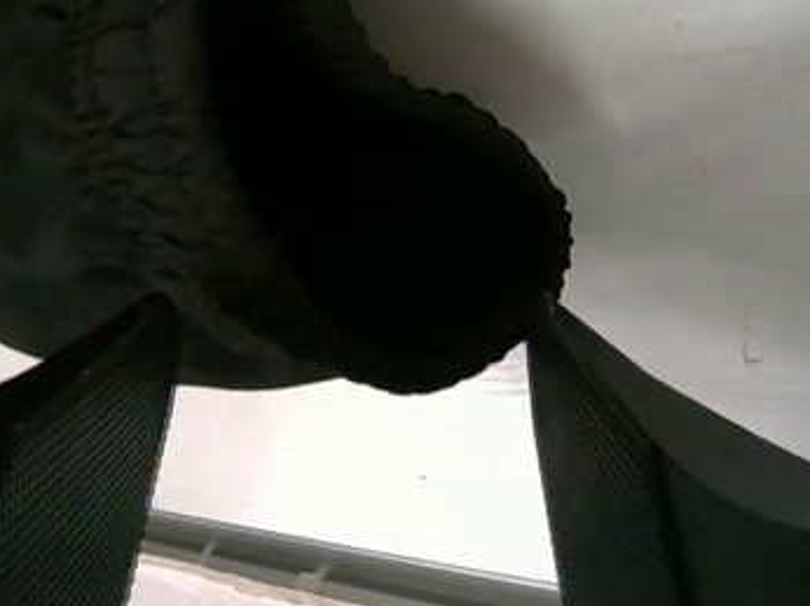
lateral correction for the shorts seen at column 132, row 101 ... left
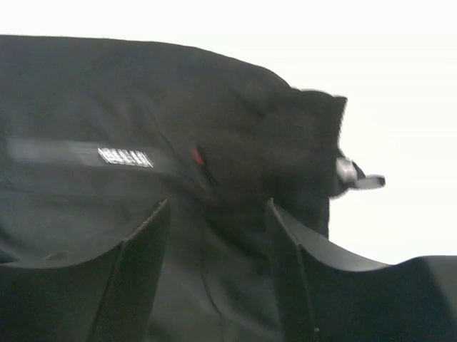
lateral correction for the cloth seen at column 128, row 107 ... left
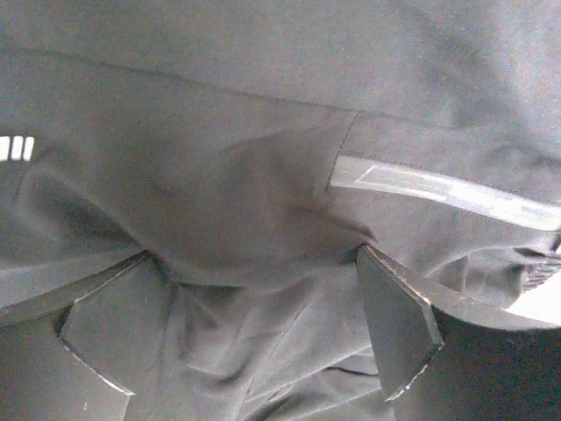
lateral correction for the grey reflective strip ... right
